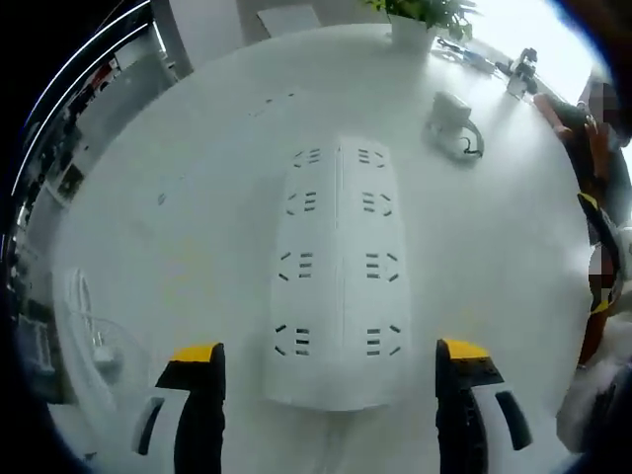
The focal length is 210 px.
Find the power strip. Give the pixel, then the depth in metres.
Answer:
(337, 273), 0.122 metres

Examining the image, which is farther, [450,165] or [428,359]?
[450,165]

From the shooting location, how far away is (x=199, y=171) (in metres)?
0.198

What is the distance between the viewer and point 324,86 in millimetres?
254

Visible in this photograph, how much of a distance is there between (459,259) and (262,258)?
165 mm

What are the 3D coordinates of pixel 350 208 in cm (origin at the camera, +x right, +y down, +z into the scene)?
(1.7, -2.5, 13.4)

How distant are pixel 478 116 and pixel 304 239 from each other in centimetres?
37.8

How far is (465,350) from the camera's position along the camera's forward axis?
0.073 metres

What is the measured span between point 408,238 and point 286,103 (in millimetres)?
239

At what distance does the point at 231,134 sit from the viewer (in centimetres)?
21.8

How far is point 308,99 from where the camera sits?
23.9 centimetres

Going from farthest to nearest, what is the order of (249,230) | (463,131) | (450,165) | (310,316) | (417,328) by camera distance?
(463,131), (450,165), (249,230), (417,328), (310,316)

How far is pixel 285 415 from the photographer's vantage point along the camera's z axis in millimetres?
116

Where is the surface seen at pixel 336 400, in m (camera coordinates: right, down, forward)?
(0.007, 0.086, 0.094)

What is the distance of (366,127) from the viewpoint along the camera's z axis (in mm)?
211

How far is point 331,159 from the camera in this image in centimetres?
15.1

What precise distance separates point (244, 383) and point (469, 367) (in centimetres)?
14.6

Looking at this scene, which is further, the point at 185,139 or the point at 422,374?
the point at 185,139
